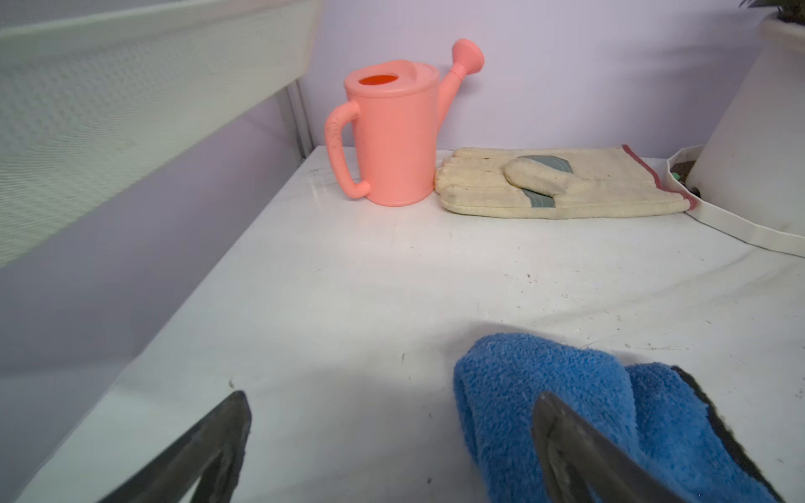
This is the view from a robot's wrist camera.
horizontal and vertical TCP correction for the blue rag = 5.3 in right, 2.0 in down
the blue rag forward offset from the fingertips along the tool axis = 0.8 in
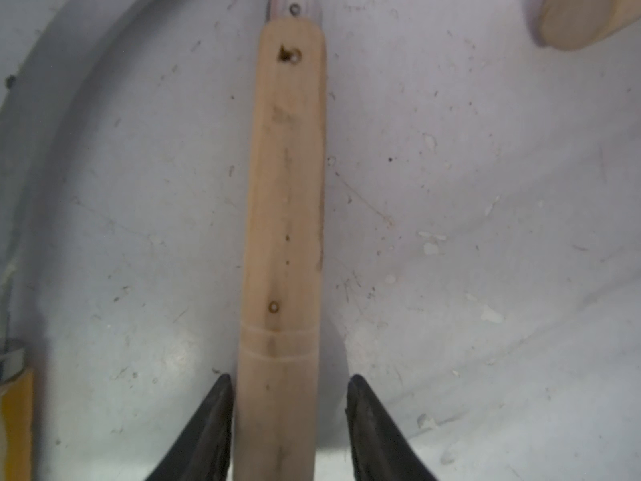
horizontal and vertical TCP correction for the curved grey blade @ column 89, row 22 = 2.5 in left, 4.1 in up
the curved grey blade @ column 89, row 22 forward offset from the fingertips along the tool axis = 1.5 in
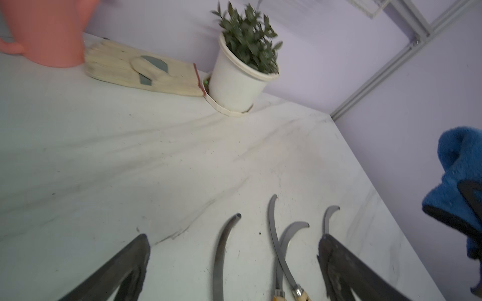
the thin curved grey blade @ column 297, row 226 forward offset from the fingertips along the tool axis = 7.6 in
